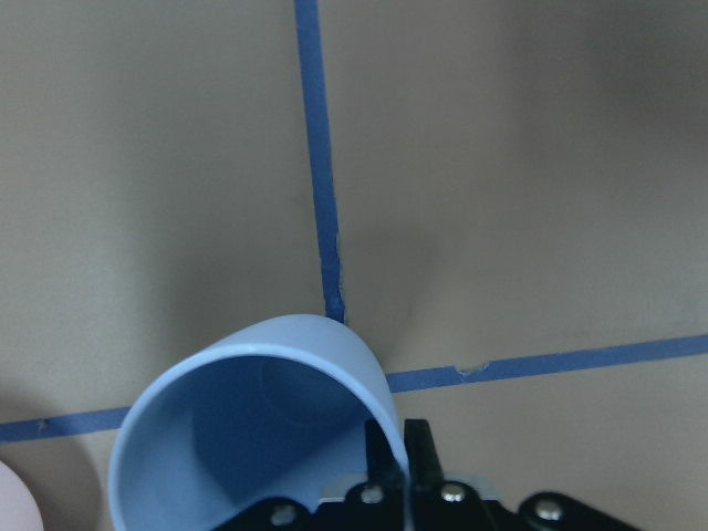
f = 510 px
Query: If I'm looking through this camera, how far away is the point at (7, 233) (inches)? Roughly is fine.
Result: 9
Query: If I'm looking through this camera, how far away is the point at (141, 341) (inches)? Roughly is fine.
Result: 9
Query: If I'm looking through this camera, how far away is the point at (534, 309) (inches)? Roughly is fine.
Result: 10
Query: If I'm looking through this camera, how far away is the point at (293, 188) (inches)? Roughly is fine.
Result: 9
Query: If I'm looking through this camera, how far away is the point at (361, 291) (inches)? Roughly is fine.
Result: 9
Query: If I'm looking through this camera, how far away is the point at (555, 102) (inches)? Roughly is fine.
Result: 9
